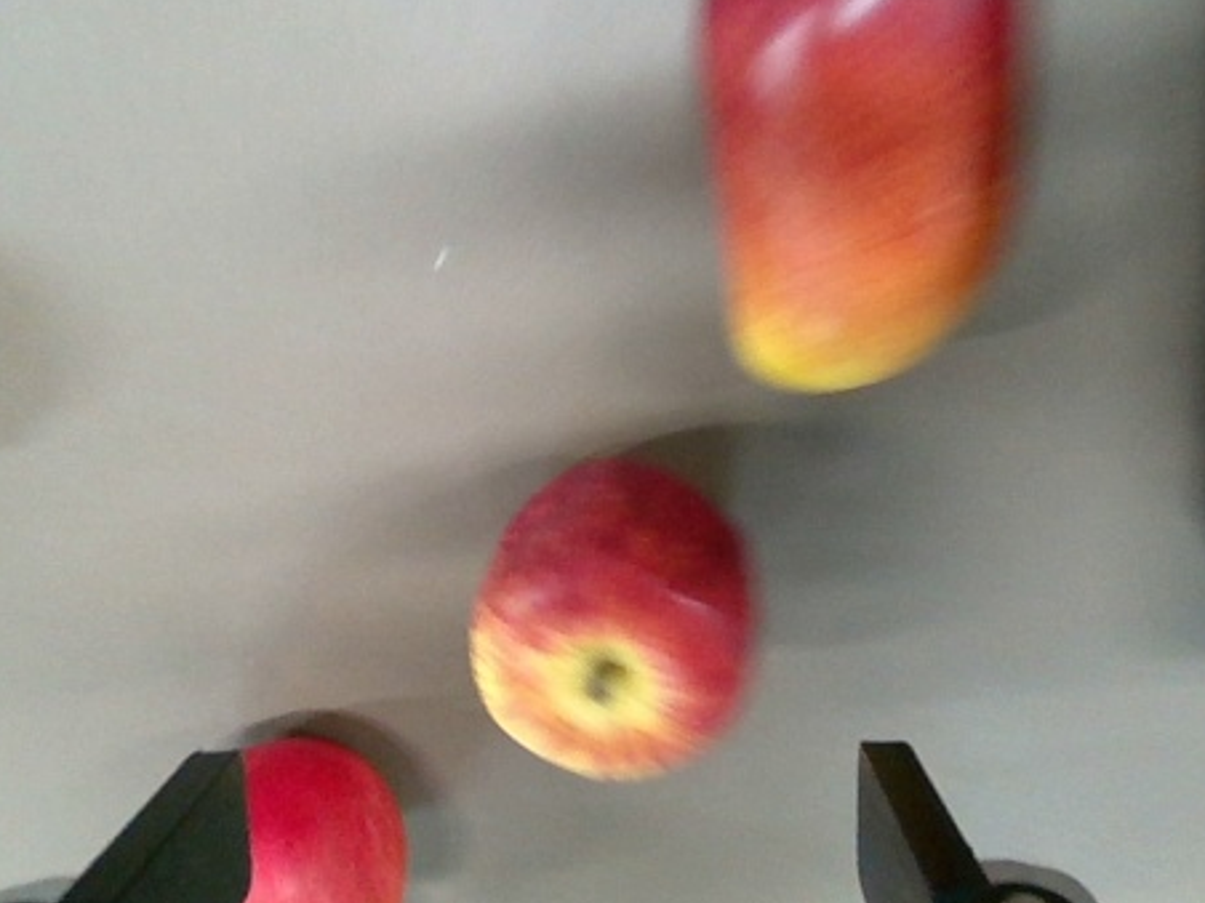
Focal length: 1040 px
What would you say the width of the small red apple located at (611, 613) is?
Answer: 6.2cm, roughly.
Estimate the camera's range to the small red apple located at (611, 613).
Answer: Close to 22.2cm.
